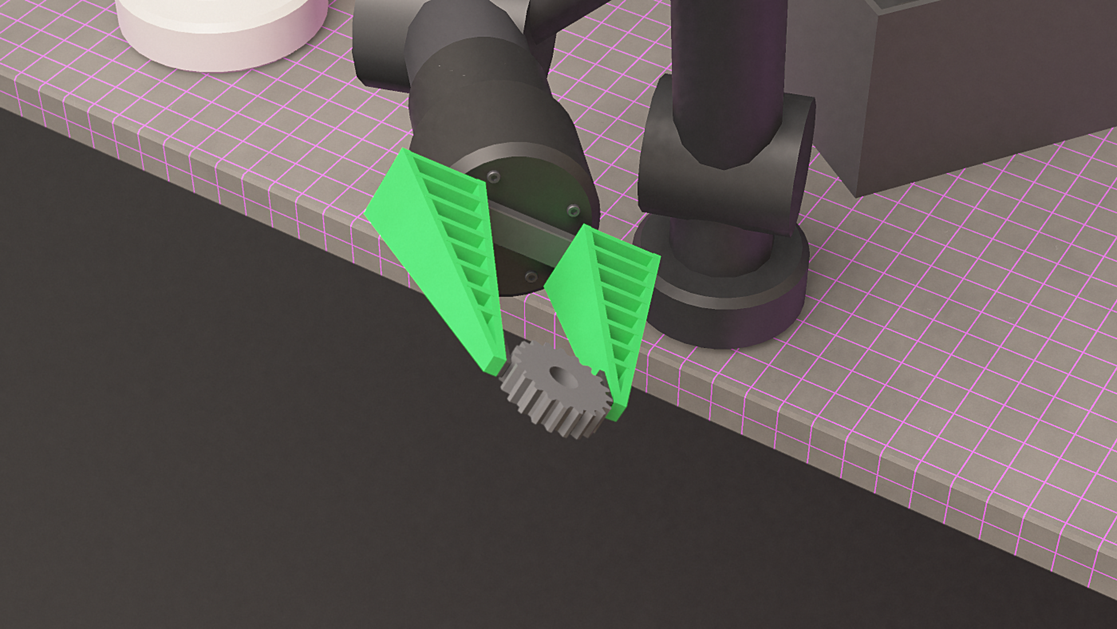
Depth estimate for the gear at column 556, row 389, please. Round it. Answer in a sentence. The gear at column 556, row 389 appears at a camera distance of 71 centimetres.
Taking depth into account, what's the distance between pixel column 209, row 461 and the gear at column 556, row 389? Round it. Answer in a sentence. From pixel column 209, row 461 to the gear at column 556, row 389 it is 154 centimetres.
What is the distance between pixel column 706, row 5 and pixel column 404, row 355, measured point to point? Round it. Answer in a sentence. Measured in 3D, the distance from pixel column 706, row 5 to pixel column 404, row 355 is 141 centimetres.
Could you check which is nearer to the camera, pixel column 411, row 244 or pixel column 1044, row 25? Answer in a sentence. Between pixel column 411, row 244 and pixel column 1044, row 25, the one closer to the camera is pixel column 411, row 244.
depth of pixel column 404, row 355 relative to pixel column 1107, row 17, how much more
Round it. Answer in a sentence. Seen from the camera, pixel column 404, row 355 lies further off than pixel column 1107, row 17 by about 115 centimetres.
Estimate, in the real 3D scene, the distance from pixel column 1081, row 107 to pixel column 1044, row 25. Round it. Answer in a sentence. Taking depth into account, pixel column 1081, row 107 and pixel column 1044, row 25 are 7 centimetres apart.
